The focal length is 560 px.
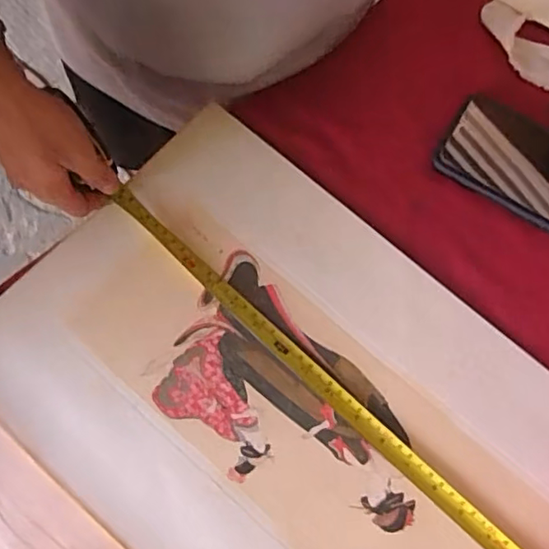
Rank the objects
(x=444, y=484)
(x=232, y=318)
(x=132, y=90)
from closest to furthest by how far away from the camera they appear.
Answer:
(x=444, y=484)
(x=232, y=318)
(x=132, y=90)

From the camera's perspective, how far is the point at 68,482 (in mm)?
404

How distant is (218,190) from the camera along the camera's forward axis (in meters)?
0.489

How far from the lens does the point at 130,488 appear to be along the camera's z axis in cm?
40.0

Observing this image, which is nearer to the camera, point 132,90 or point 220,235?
point 220,235

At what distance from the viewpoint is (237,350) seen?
1.435 ft

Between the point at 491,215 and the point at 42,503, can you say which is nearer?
the point at 42,503

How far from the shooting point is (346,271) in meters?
0.463

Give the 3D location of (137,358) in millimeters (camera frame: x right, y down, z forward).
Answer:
(-105, 66, 435)

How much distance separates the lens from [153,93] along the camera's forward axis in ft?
1.789

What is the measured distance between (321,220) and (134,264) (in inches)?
6.17

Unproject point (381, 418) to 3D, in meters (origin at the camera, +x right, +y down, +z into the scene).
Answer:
(0.082, 0.111, 0.415)

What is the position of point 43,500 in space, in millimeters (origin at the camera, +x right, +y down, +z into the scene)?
(-168, 165, 403)

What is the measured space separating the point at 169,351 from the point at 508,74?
384 millimetres

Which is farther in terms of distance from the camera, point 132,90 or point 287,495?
point 132,90

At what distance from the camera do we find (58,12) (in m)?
0.546

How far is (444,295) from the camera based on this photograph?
0.452 m

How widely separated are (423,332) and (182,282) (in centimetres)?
19.6

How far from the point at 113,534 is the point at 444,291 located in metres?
0.312

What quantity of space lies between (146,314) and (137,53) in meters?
0.229

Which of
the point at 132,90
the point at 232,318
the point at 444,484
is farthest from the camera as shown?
the point at 132,90

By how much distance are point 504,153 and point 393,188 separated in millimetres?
107

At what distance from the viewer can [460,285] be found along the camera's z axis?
457 mm
